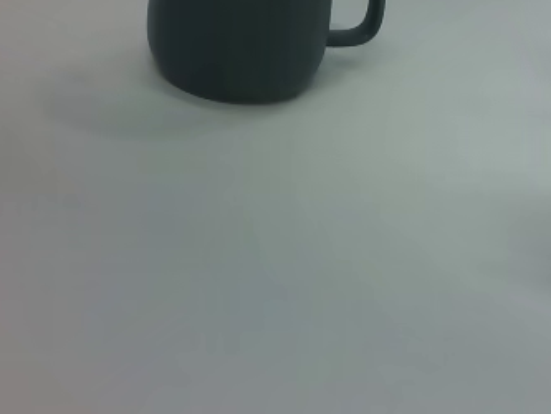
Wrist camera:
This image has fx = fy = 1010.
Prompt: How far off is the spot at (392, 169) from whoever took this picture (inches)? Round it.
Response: 18

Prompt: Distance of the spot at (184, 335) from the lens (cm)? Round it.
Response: 34

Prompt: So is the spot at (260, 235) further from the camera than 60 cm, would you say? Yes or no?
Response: No

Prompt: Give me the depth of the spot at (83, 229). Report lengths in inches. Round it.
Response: 15

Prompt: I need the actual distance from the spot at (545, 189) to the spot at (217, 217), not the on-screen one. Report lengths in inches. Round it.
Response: 6

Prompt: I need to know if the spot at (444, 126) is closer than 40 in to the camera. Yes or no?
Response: Yes

